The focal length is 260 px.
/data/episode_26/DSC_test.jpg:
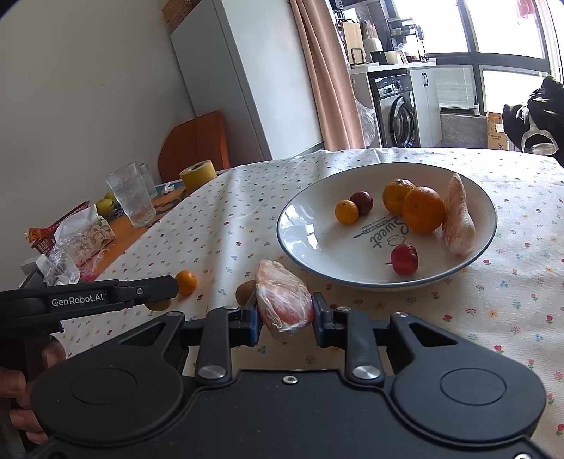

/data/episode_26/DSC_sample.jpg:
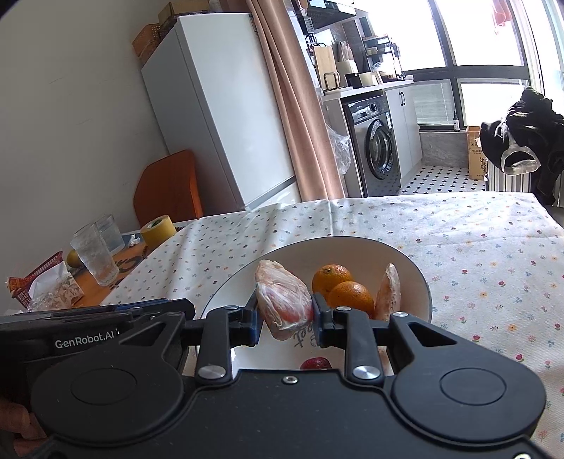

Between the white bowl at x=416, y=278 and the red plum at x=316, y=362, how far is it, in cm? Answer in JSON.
{"value_cm": 10.9}
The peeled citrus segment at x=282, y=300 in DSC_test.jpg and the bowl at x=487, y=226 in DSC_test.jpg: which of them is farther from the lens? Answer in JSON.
{"value": "bowl"}
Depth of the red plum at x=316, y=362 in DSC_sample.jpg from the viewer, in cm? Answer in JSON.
{"value_cm": 17.6}
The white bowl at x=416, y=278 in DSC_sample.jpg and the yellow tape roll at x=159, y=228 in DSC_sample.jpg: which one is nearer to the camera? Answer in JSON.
{"value": "white bowl"}
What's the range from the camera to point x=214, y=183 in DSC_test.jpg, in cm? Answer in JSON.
{"value_cm": 53.1}
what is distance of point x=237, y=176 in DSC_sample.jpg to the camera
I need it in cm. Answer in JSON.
{"value_cm": 102.7}
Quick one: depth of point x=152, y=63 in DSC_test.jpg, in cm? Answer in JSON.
{"value_cm": 103.4}
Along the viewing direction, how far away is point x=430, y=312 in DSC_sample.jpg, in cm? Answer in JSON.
{"value_cm": 16.6}
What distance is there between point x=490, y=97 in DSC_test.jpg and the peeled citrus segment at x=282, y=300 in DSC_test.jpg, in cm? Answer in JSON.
{"value_cm": 288.6}
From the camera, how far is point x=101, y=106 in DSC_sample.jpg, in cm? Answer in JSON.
{"value_cm": 97.2}
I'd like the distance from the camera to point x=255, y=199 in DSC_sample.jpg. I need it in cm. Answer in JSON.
{"value_cm": 110.3}
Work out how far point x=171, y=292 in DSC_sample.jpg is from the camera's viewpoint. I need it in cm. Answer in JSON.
{"value_cm": 34.0}
